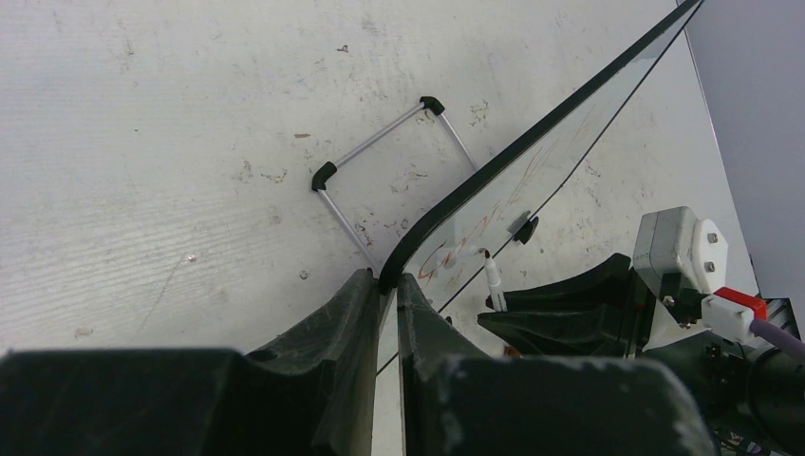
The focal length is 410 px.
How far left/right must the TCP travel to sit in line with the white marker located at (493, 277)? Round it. Right 8 centimetres
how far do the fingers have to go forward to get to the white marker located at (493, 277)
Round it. 10 centimetres
